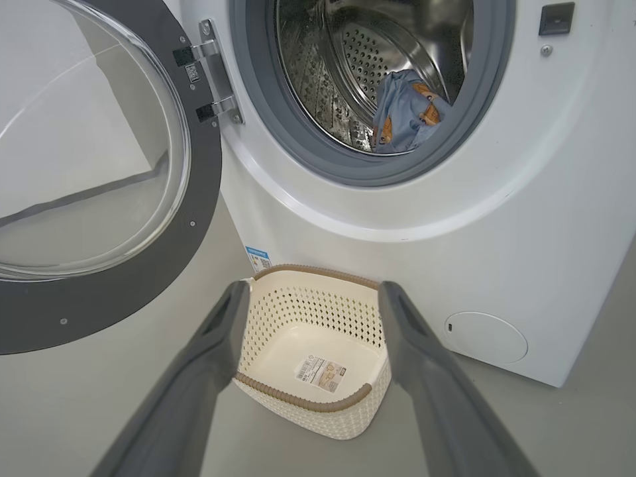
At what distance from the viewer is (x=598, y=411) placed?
0.41 meters

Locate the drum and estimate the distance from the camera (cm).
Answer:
(366, 57), 62.0 cm

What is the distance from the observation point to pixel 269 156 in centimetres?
48.6

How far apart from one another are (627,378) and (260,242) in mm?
586

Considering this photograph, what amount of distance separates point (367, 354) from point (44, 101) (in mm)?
548

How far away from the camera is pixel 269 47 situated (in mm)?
429

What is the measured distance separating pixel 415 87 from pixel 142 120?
366mm

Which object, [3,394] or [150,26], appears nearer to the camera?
[150,26]

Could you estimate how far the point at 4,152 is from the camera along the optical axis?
0.30 metres

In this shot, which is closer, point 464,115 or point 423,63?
point 464,115

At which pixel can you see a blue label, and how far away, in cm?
(259, 258), 65.9 cm

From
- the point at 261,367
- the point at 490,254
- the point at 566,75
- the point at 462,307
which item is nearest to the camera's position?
the point at 566,75

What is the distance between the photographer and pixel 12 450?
1.669 feet

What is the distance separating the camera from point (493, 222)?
1.120 feet

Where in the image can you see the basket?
(303, 391)

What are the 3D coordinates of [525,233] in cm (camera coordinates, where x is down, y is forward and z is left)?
(-0.5, 33.1, -20.5)

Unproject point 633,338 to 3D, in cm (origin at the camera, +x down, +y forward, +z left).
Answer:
(14.8, 48.4, -46.7)

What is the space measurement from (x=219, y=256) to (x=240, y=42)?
1.940 ft

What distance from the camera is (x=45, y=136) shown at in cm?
32.6

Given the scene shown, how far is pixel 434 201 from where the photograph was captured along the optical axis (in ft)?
1.26
